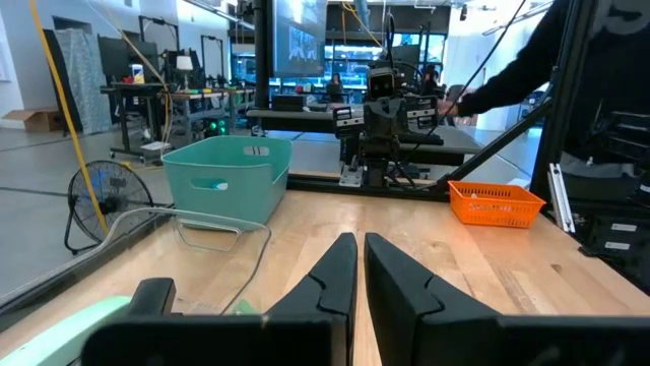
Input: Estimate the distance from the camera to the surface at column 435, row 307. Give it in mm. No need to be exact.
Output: Its depth is about 60 millimeters.
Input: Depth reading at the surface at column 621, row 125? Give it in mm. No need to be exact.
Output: The depth is 815 millimeters.
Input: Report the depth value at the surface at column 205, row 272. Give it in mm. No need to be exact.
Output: Somewhere near 436 millimeters.
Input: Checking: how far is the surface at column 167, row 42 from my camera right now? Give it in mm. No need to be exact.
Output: Looks like 4578 millimeters.
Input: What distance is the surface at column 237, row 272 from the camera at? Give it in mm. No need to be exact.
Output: 438 millimeters, roughly.
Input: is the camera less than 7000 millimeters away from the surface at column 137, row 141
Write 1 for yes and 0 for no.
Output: 1
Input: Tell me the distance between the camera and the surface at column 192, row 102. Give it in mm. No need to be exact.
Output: 4468 millimeters or so.
